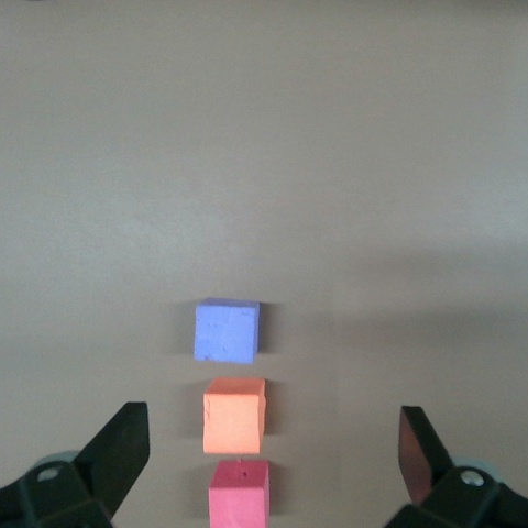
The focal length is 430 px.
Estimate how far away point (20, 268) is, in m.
0.50
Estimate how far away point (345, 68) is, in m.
0.49
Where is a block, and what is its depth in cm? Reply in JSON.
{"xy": [233, 400], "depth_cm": 44.7}
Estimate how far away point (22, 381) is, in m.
0.50
